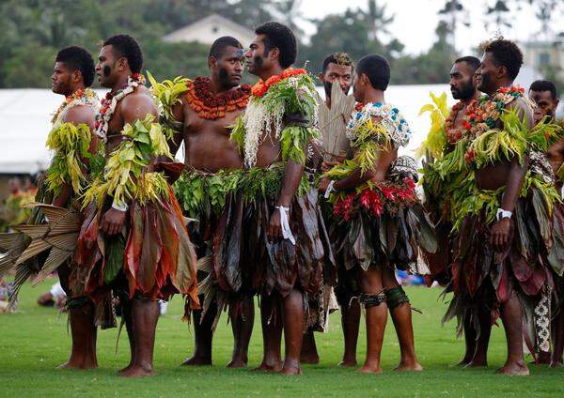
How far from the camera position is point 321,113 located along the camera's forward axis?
688 inches

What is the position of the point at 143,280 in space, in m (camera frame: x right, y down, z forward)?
(-0.88, 0.51, 14.14)

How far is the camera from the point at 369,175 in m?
15.8

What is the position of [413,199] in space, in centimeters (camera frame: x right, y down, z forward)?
(96, 0, 1628)

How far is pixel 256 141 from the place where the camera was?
15406mm

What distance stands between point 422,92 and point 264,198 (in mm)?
30005

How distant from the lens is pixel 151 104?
14.6 metres

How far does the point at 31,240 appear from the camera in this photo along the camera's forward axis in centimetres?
1553

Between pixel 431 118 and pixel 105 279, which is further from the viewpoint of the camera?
pixel 431 118

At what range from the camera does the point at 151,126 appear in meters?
14.2

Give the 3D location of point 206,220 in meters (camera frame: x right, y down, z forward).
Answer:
(-0.55, 0.15, 16.22)

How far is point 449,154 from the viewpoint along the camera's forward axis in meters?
17.3

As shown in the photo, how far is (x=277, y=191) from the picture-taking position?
15242 millimetres

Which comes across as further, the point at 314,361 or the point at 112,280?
the point at 314,361

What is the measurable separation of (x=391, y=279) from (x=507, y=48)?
1.88m

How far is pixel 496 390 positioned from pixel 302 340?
10.8 ft

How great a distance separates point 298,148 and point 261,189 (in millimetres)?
564

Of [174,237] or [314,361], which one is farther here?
[314,361]

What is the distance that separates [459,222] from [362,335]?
19.0 feet

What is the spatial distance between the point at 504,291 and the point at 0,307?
1174cm

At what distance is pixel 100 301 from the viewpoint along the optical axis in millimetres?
14656
